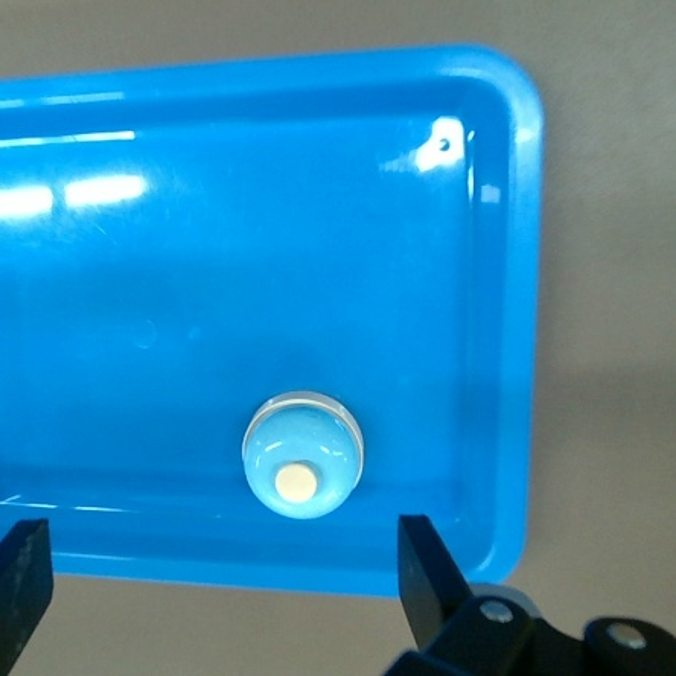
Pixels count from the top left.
The tray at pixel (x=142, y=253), left or right of the fingertips, and how much, in centimetres? A rough figure will do. Reply in plain English.
I'd say 5 centimetres left.
In the gripper frame, how far must I translate up or down so I'm aligned with the tray, in centimetres? A rough figure will do. Reply in plain English.
The tray is 7 centimetres up.
Project the fingertip-to-tray vector onto the approach axis: how long is it, in centimetres? A rough figure will do. Reply in plain English.
Approx. 17 centimetres.
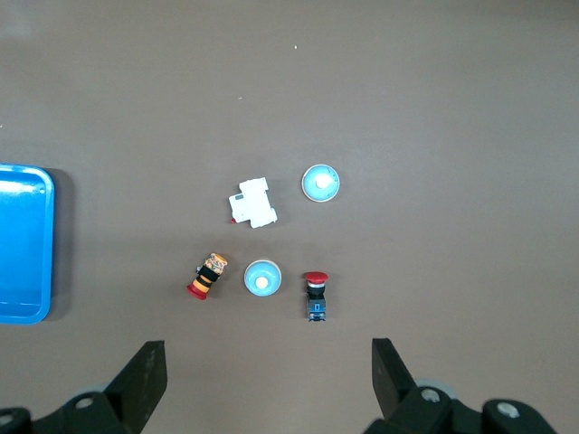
The red-capped push button, left or right of the fingertips, and how much, in centimetres? A rough figure will do. Reply in plain English.
I'd say 6 centimetres right.
Project the fingertip-to-red-capped push button vector onto the approach axis: how long is it, in centimetres? A rough figure will do. Reply in plain English.
Approx. 42 centimetres.
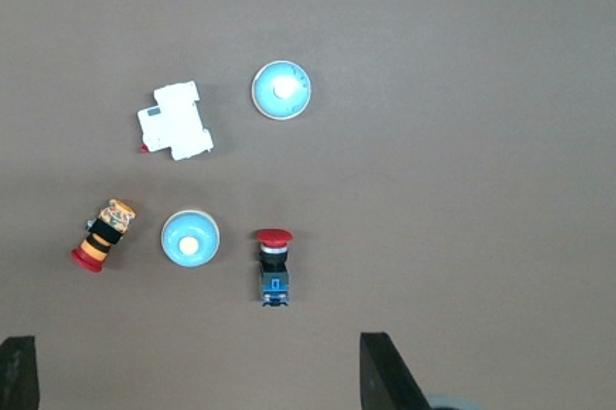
The red-capped push button, left or right of the fingertips, and how much, in centimetres? A rough figure will do. Reply in plain English.
I'd say 6 centimetres right.
Project the fingertip-to-red-capped push button vector onto the approach axis: how long is it, in centimetres? A rough figure will do. Reply in plain English.
Approx. 42 centimetres.
